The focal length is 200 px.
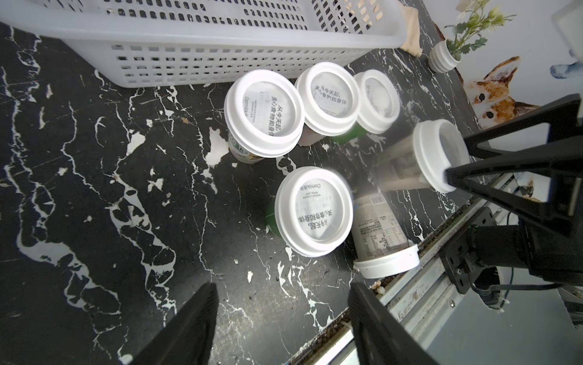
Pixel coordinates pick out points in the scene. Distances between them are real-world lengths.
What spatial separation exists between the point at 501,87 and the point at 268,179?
2.126ft

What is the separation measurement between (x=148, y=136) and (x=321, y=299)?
0.797ft

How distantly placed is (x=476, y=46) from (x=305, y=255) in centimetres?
52.3

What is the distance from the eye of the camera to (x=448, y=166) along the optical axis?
0.21 metres

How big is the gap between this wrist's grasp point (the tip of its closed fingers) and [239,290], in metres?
0.12

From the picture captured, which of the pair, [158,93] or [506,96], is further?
[506,96]

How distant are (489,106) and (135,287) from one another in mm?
790

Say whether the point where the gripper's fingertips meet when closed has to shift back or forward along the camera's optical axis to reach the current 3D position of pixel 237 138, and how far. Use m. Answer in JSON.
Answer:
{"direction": "forward", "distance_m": 0.071}

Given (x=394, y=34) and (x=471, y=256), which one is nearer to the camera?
(x=394, y=34)

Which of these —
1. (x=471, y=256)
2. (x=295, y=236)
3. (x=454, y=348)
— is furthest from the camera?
(x=471, y=256)

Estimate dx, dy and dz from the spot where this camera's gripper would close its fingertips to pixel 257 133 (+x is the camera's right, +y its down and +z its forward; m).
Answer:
(-0.022, -0.083, 0.065)

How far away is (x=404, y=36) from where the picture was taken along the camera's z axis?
0.23 m

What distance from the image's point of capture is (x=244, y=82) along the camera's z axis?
0.17 m

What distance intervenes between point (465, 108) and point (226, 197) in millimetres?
609

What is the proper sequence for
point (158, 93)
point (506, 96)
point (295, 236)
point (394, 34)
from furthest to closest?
point (506, 96) → point (394, 34) → point (158, 93) → point (295, 236)

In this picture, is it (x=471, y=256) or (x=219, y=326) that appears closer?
(x=219, y=326)

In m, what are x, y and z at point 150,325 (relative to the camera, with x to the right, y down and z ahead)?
(-0.110, 0.113, 0.166)

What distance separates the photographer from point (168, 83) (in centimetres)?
20.3

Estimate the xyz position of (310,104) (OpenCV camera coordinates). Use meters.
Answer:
(0.023, -0.064, 0.191)

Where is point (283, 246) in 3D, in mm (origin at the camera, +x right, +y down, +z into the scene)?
(-2, 72, 228)

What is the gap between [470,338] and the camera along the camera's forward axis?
0.32 meters

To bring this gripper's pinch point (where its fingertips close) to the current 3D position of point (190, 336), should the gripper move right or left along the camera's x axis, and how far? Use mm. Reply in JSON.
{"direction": "left", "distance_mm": 30}

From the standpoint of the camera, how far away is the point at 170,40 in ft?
0.40

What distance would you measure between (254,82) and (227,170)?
91mm

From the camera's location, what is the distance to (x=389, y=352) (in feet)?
0.22

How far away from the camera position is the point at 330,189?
18.3 centimetres

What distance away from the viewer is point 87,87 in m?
0.18
